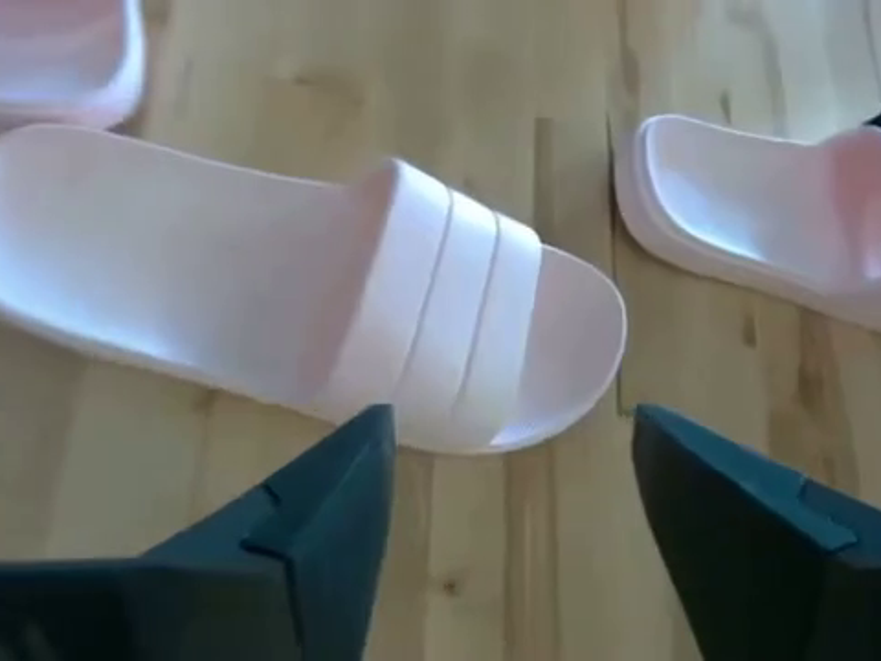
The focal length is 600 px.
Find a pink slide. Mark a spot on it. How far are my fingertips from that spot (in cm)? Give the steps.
Where the fingertips would meet: pixel (532, 431), depth: about 10.9 cm
Pink slide: pixel (819, 223), depth: about 32.7 cm
Forward = object depth - fingertip depth = 32.7 - 10.9 = 21.8 cm
Right of the fingertips: about 18.0 cm
Down from the fingertips: about -7.7 cm
Straight-line distance = sqrt(forward^2 + right^2 + down^2) = sqrt(21.8^2 + 18.0^2 + (-7.7)^2) = 29.3 cm
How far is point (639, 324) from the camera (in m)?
0.30
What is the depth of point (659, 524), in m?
0.10
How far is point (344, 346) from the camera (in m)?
0.19
